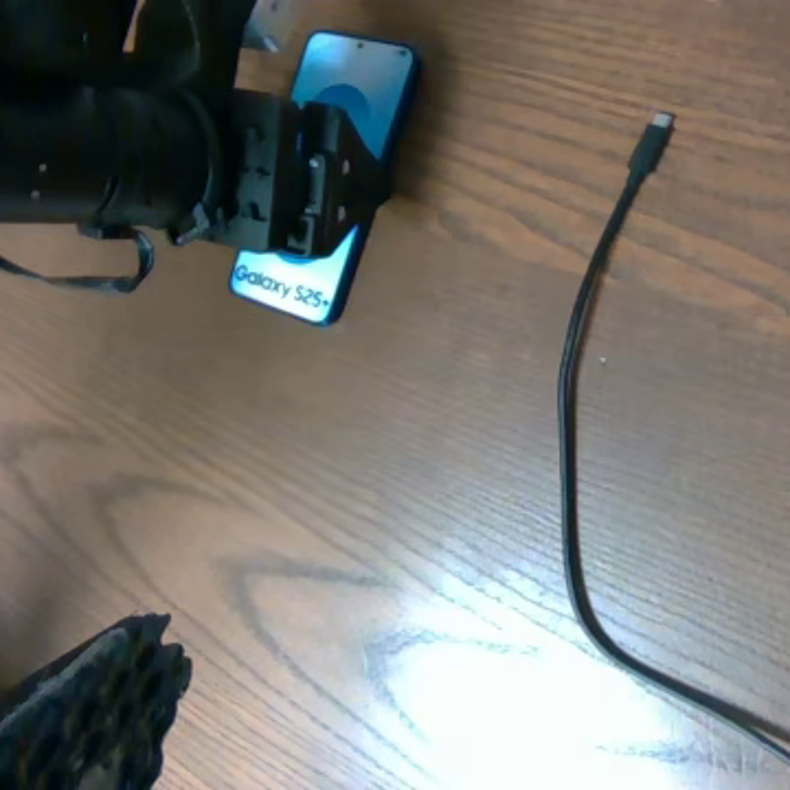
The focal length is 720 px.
Moving straight along its axis, the tool tip reaches the level of the charger at pixel 571,396 after ten inches.
To grasp the charger at pixel 571,396, the jaws have to slide right.
